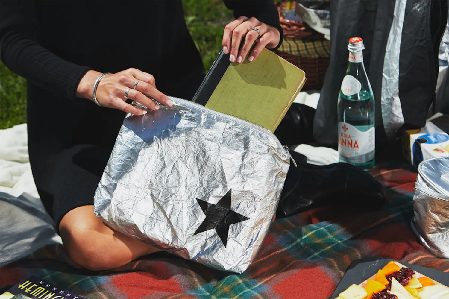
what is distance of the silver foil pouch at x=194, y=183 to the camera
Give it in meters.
1.26 m.
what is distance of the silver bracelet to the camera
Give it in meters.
1.28 m.
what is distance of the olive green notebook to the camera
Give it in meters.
1.31 m.
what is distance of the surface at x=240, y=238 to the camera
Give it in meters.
1.26 m.
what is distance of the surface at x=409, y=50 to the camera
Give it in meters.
1.58 m.
